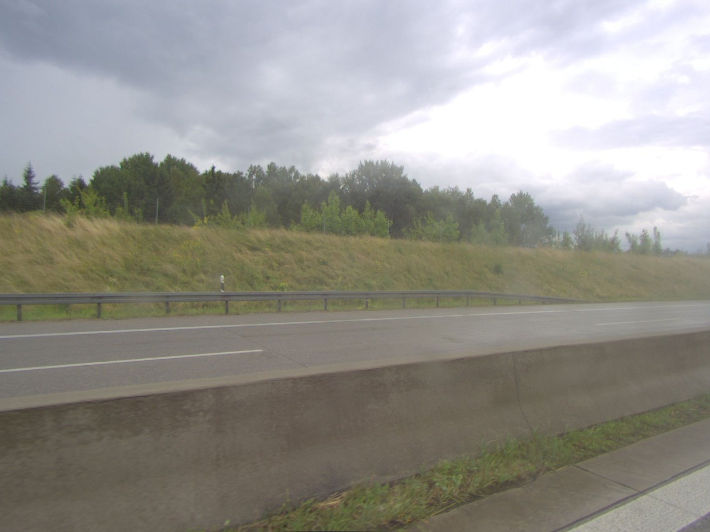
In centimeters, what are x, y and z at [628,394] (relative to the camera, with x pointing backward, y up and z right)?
(-484, -133, 292)

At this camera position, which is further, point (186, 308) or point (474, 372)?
point (186, 308)

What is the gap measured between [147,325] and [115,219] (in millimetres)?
12377

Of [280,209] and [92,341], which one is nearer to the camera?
[92,341]

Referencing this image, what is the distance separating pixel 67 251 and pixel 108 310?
17.9ft

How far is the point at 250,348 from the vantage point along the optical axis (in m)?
8.51

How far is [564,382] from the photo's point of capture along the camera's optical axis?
14.3 feet

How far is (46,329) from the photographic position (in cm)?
957

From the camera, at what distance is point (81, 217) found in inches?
774

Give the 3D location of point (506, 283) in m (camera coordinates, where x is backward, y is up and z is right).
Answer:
(-29.62, -1.13, 9.99)

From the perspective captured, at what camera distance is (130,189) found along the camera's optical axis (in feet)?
222

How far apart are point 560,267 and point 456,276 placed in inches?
488

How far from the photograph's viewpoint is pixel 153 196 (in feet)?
198

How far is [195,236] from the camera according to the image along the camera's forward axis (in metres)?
21.9

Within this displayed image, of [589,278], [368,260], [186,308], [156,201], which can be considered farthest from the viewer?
[156,201]

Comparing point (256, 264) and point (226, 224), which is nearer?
point (256, 264)

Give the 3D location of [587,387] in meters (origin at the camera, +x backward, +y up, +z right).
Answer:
(-4.57, -1.19, 2.36)

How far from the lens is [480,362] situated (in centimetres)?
380

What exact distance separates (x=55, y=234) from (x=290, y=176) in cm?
5918

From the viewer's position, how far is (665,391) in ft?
17.6

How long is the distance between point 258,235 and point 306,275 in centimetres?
399

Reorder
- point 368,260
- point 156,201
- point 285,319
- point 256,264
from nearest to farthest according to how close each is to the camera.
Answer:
point 285,319 → point 256,264 → point 368,260 → point 156,201

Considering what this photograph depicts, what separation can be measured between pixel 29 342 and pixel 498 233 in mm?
37089
